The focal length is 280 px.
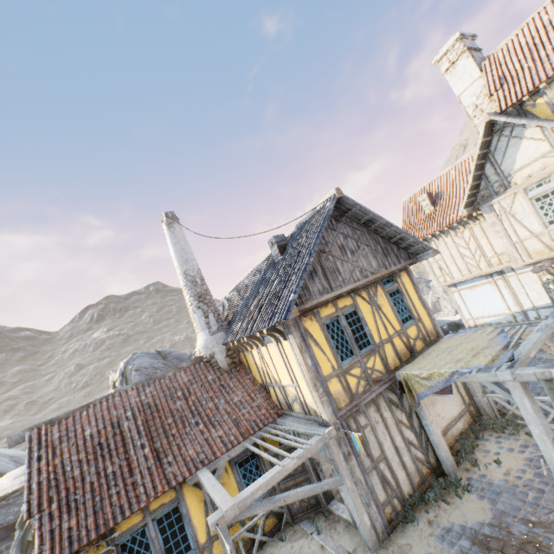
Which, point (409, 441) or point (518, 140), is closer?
point (409, 441)

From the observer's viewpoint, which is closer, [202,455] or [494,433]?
[202,455]

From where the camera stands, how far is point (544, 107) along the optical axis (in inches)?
396

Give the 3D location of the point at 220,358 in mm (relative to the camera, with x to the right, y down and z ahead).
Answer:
(-2216, 3198, 10828)

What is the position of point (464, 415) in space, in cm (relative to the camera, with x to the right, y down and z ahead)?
(632, 468, 934)

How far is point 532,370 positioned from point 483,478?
3.78 meters

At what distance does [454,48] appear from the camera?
1312 cm

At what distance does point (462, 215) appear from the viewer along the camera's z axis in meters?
12.4

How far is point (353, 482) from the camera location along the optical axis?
688 centimetres

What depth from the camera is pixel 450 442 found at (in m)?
8.70

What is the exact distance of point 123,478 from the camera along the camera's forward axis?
297 inches

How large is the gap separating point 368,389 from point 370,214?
17.9ft

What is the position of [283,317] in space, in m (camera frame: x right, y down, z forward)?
(0.15, 0.94, 6.46)

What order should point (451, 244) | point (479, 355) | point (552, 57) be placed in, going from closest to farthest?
1. point (479, 355)
2. point (552, 57)
3. point (451, 244)

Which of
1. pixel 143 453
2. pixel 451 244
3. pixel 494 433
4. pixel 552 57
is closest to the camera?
pixel 143 453

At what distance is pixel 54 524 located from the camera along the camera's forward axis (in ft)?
21.7

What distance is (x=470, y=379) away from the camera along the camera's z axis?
669cm

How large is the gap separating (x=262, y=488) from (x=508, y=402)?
30.0ft

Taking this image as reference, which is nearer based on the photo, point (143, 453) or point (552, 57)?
point (143, 453)

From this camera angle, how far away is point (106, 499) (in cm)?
712

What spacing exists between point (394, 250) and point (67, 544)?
12.1 m

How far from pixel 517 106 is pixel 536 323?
9615 millimetres

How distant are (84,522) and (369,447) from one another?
725cm
